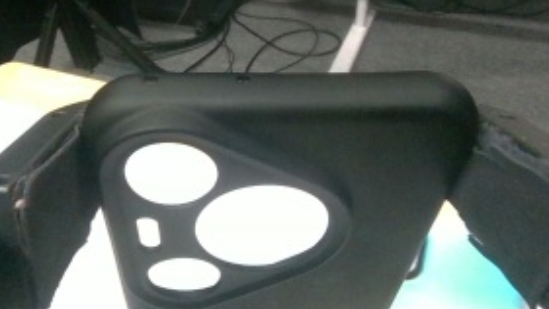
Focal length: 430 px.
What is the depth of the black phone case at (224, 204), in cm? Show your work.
Real size ~ 7.0 cm
Edges: (103, 206), (443, 203)
Size in the image = sqrt((443 - 103)**2 + (206 - 203)**2) = 340 px
Depth = focal length * real size / size in the image = 430 * 7.0 / 340 = 8.9 cm
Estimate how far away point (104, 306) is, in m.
0.332
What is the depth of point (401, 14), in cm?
179.7
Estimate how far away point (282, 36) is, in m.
1.756
